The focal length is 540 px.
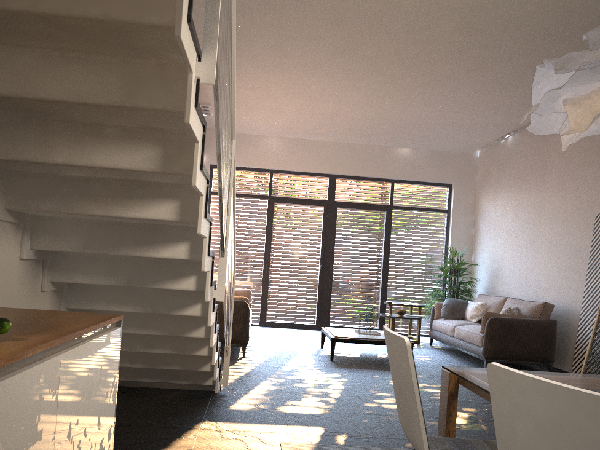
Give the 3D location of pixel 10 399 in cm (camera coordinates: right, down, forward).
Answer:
(-66, 40, 122)

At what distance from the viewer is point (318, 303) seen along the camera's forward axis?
1003 cm

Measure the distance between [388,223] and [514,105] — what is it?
3.60 metres

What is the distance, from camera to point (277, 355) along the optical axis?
6.86 m

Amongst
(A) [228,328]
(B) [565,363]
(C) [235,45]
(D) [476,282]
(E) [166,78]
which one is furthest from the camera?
(D) [476,282]

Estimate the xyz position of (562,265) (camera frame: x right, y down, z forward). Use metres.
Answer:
(3.45, 0.53, 7.16)

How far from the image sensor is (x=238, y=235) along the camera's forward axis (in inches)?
397

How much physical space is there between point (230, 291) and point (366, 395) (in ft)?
5.56

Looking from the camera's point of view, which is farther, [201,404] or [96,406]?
[201,404]

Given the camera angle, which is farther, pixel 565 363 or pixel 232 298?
pixel 565 363

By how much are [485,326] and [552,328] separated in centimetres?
83

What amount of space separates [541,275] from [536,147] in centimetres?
193

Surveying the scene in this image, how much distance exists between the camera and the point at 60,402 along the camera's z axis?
1.55 m

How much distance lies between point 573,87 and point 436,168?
28.0 feet

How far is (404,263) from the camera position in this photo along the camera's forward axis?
1029 centimetres

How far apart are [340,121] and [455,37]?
3306 millimetres

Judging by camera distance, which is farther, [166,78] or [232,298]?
[232,298]

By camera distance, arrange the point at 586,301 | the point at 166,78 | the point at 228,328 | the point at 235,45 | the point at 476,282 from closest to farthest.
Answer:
the point at 166,78
the point at 235,45
the point at 228,328
the point at 586,301
the point at 476,282

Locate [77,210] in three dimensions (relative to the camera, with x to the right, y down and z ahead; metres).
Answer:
(-0.99, -0.06, 2.42)

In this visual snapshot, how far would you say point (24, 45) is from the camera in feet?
6.07

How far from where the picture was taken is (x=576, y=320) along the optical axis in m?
6.72

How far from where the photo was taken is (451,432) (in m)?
2.44

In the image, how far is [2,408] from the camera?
118 centimetres
